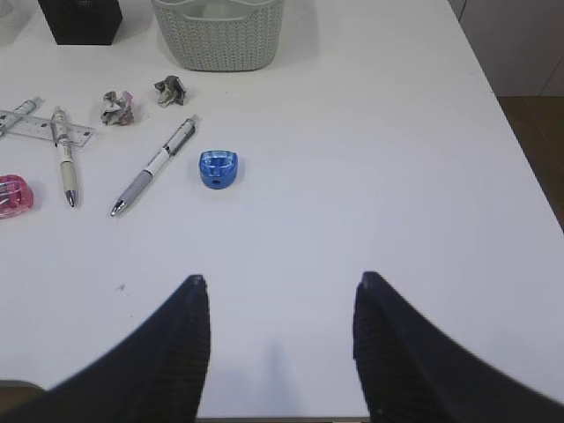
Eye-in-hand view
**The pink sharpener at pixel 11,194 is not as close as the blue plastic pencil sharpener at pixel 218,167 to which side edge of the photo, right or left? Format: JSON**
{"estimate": "right"}

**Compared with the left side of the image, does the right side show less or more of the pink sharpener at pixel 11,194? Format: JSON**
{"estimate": "less"}

